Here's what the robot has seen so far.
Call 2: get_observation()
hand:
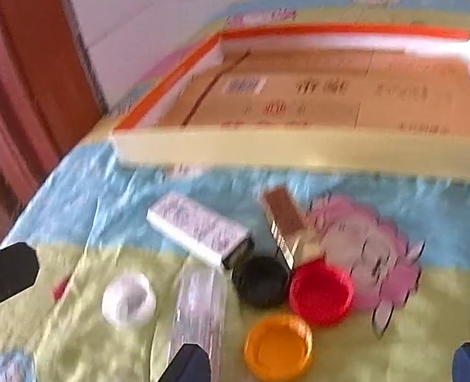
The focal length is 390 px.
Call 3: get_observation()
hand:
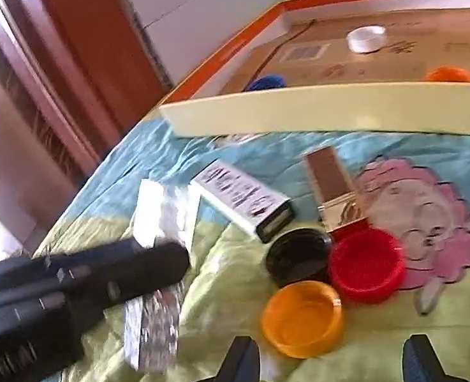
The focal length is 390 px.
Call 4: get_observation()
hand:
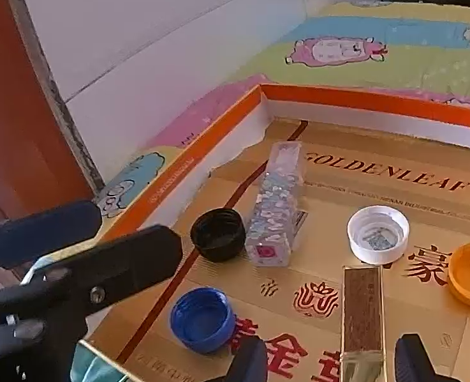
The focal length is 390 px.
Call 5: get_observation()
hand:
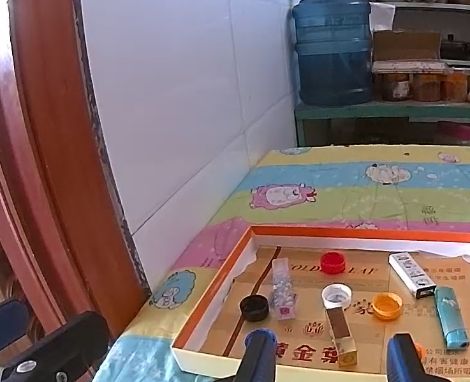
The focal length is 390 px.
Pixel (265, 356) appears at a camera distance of 0.107 metres.
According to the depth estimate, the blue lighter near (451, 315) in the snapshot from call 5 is 0.314 metres from the camera.
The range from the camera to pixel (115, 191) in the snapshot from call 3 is 0.310 metres.
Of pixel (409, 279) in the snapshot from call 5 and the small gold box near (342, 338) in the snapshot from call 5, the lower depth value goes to the small gold box near (342, 338) in the snapshot from call 5.
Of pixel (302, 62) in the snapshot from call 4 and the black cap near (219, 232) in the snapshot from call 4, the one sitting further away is pixel (302, 62) in the snapshot from call 4.
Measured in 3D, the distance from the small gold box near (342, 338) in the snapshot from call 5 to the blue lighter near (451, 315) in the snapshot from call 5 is 0.111 metres.
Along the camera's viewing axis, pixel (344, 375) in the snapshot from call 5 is 0.269 metres out.
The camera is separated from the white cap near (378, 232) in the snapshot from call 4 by 0.184 metres.
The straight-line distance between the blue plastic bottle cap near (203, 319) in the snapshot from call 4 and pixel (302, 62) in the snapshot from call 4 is 0.323 metres.
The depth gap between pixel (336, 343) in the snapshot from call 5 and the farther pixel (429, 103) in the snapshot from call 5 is 0.862 metres.
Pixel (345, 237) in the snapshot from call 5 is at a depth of 0.472 metres.
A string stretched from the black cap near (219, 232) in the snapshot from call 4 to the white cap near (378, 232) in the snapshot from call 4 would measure 0.086 metres.
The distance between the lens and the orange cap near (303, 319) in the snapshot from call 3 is 0.145 metres.
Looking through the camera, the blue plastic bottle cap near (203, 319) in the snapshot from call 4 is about 0.181 metres away.
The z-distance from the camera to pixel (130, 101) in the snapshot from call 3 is 0.418 metres.
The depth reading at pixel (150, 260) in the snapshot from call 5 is 0.497 metres.
